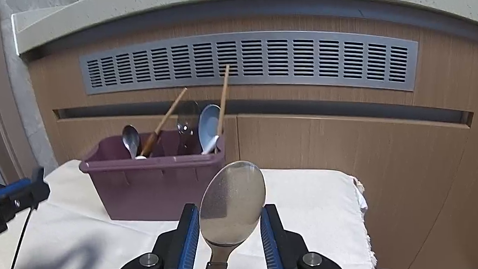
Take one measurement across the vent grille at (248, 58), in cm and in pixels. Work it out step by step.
Actual span ≈ 7.6 cm
Edges: (248, 32), (249, 84)
Span in pixels = √((249 − 248)² + (84 − 32)²) = 52 px
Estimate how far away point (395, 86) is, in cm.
31.9
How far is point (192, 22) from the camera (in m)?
0.347
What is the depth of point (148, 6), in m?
0.324
